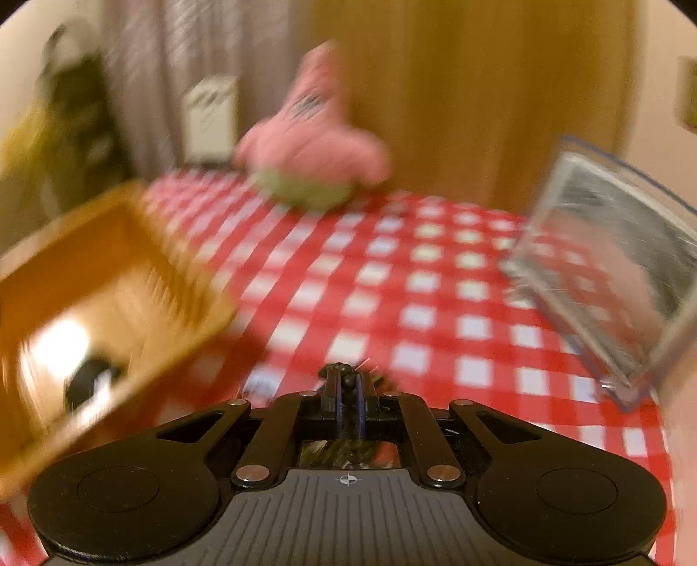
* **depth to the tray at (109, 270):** 0.285 metres
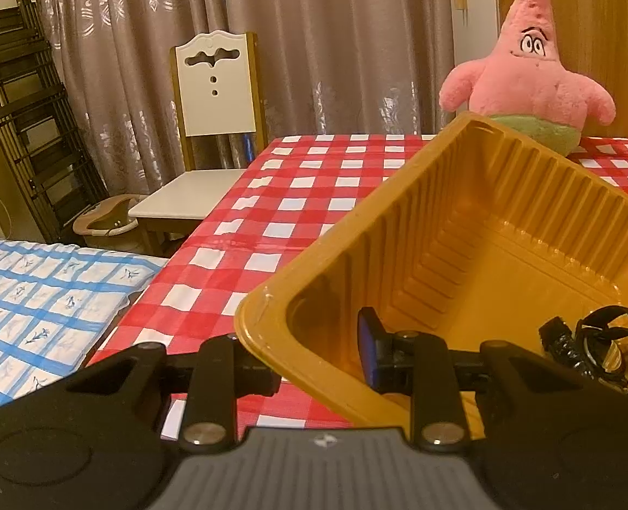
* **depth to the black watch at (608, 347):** 0.204 metres
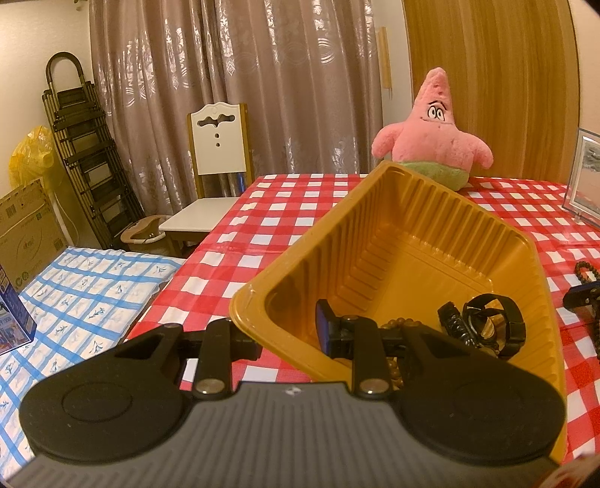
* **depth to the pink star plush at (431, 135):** 0.424 metres
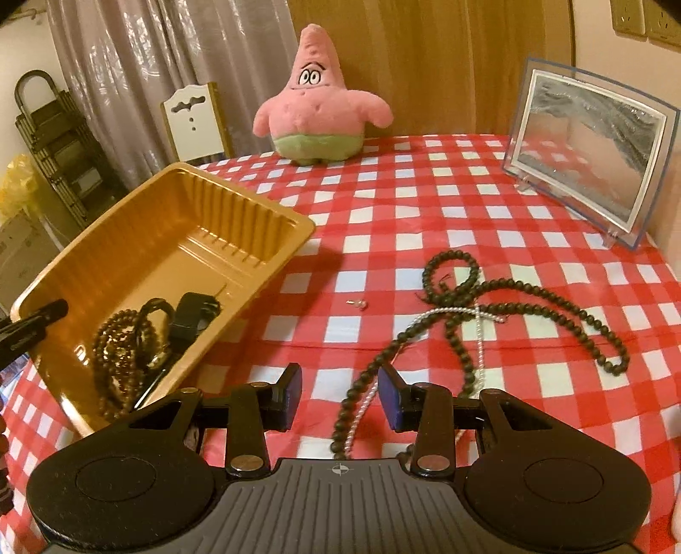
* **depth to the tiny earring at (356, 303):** 0.270 metres
